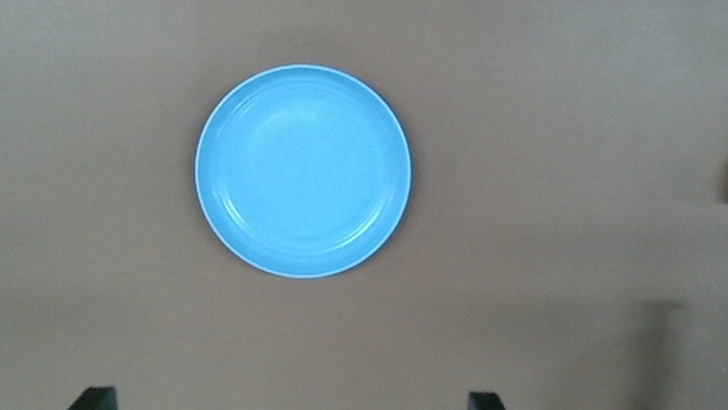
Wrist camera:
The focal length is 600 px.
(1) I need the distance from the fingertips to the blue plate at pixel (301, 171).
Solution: 0.412 metres
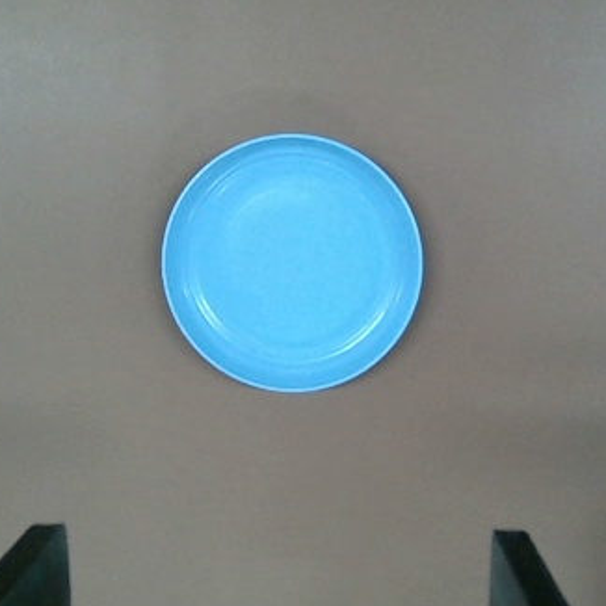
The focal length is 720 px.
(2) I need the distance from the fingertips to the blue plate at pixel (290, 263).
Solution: 0.412 metres
